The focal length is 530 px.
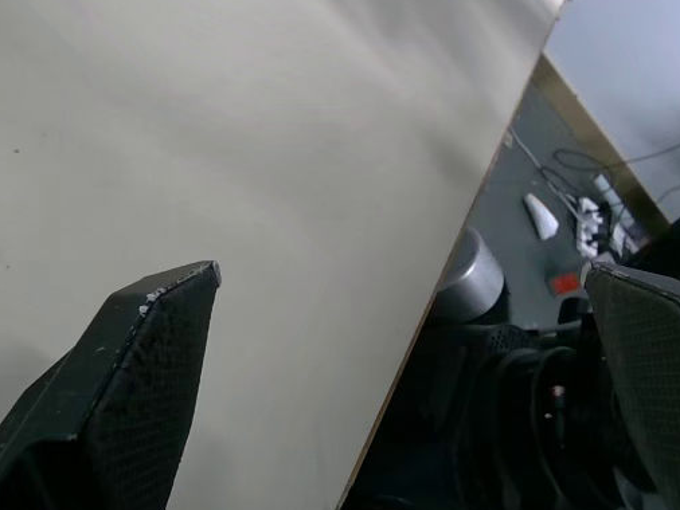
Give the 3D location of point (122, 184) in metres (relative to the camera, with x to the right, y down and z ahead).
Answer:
(-0.055, -0.018, 0.133)

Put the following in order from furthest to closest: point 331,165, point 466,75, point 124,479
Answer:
point 466,75 > point 331,165 > point 124,479

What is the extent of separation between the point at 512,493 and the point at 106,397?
0.281 metres

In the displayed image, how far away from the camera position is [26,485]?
5.6 cm

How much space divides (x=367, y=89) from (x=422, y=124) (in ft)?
0.103

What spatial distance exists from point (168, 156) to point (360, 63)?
10.4 cm

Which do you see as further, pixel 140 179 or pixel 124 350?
pixel 140 179

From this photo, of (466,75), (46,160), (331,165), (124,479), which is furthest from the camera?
(466,75)

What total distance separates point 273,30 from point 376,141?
2.20 inches

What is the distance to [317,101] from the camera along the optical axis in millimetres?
191

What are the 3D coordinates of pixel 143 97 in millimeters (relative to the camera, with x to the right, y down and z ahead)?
(-54, -44, 146)

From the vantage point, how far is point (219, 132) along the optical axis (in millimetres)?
157

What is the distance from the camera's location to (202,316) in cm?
9.3

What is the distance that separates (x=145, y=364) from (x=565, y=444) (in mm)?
269

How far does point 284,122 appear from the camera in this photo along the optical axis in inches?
6.94

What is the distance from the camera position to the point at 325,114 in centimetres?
19.1

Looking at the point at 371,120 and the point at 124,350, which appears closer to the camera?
the point at 124,350

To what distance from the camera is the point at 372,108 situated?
8.29 inches

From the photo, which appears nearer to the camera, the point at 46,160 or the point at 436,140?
the point at 46,160

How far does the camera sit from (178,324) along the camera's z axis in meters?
0.081

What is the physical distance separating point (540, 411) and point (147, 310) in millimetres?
270

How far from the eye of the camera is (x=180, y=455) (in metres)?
0.084

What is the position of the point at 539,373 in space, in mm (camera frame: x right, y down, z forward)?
(114, 68, 301)
